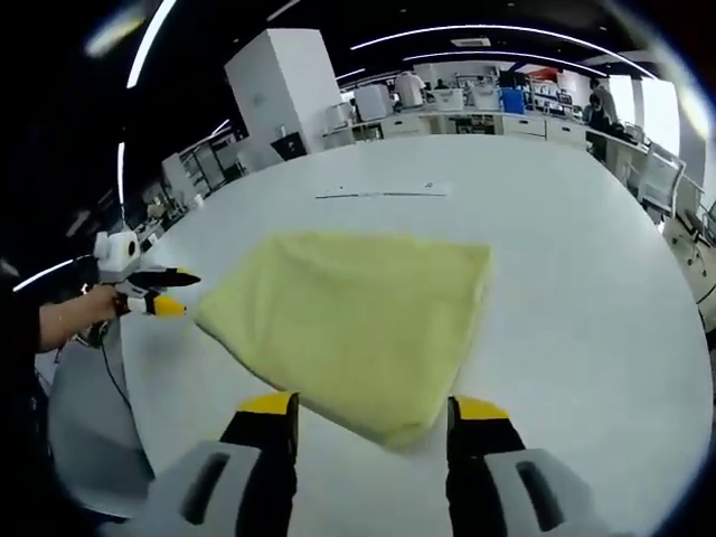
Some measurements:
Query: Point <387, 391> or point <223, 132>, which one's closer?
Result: point <387, 391>
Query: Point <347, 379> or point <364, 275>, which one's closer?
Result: point <347, 379>
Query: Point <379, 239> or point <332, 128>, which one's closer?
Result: point <379, 239>
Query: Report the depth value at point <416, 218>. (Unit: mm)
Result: 325
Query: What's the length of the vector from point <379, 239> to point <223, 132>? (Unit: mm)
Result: 6573
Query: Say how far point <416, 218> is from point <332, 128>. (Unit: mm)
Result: 2508
